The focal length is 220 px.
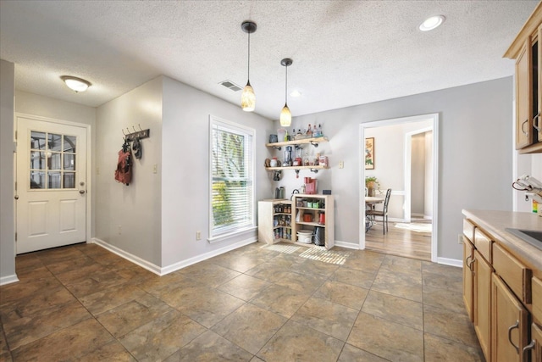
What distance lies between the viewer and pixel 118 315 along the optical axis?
1903mm

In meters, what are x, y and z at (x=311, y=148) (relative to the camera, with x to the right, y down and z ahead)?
(0.79, -0.63, 4.27)

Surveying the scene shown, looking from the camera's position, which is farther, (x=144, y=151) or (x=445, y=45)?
(x=144, y=151)

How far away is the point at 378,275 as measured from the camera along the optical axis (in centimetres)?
271

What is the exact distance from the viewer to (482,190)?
291 cm

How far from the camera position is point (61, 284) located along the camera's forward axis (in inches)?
97.0

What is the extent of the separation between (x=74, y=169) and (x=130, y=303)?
3.14m

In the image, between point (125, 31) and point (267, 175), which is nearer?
point (125, 31)

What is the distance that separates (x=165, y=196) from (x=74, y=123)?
2664mm

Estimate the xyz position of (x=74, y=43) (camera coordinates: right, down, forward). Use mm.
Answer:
(-1923, -1346, 2141)

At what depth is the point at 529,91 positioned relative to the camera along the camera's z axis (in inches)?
58.0

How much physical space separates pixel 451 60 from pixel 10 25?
428 centimetres

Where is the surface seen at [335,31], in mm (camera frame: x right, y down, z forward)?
(577, -1327, 1943)

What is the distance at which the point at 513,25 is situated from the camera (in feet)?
6.07

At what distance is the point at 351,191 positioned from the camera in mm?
3820

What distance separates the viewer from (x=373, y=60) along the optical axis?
241cm

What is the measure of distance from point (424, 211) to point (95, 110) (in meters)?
8.92

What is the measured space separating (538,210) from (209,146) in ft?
11.6

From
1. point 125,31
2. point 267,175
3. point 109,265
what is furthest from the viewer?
point 267,175

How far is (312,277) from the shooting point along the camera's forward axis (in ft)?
8.70

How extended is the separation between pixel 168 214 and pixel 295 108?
277 centimetres

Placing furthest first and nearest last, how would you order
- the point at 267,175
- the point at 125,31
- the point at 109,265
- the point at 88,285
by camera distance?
the point at 267,175
the point at 109,265
the point at 88,285
the point at 125,31

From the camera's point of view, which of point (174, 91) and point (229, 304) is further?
point (174, 91)
